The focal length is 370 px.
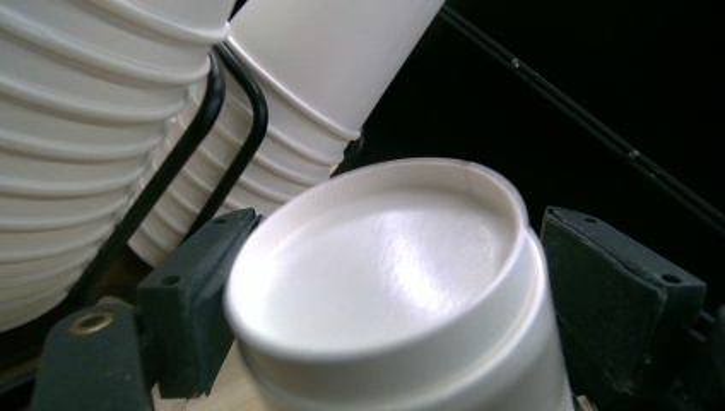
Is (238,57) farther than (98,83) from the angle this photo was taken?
Yes

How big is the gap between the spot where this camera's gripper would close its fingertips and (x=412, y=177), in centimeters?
1.7

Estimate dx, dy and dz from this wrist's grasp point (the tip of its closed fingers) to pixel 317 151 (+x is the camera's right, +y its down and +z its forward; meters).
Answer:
(-0.033, -0.035, 0.073)

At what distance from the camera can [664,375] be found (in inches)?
2.73

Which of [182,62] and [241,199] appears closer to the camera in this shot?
[182,62]

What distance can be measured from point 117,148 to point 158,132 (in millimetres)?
17

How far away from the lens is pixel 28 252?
0.391 ft

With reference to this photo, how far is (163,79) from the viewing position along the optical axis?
0.344ft

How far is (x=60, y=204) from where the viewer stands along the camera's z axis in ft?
0.38

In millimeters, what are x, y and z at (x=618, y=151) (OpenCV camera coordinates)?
(708, -151, 1023)

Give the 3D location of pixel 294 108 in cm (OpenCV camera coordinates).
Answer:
(-3.1, -4.4, 16.7)

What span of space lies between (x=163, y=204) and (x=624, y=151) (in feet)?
3.87

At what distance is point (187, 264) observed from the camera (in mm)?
74

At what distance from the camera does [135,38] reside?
9.2cm

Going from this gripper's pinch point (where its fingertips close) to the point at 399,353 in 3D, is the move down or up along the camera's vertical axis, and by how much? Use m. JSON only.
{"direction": "down", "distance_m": 0.019}

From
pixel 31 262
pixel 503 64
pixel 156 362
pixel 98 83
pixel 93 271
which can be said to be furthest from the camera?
pixel 503 64

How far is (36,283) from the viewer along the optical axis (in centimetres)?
13.3

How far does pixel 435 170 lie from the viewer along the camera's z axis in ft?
0.36

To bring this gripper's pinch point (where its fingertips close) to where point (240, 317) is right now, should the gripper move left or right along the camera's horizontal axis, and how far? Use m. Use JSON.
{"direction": "left", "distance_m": 0.034}

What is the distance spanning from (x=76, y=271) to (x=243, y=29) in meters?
0.12

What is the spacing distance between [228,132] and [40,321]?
0.11m

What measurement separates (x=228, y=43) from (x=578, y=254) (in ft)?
0.52

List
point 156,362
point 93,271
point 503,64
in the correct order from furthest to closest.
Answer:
point 503,64
point 93,271
point 156,362

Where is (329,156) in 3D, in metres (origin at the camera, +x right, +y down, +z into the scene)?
(-0.018, -0.026, 0.195)

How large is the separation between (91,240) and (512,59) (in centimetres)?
122.2

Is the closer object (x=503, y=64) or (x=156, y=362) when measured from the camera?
(x=156, y=362)

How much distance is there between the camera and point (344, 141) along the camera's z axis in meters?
0.20
